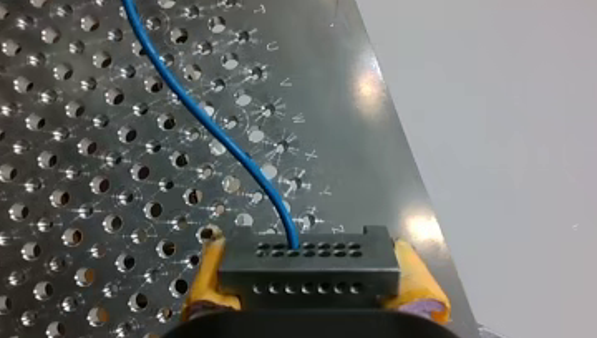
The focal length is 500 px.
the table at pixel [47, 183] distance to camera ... 24.4 cm
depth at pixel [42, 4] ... 25.7 cm
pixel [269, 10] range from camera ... 26.2 cm
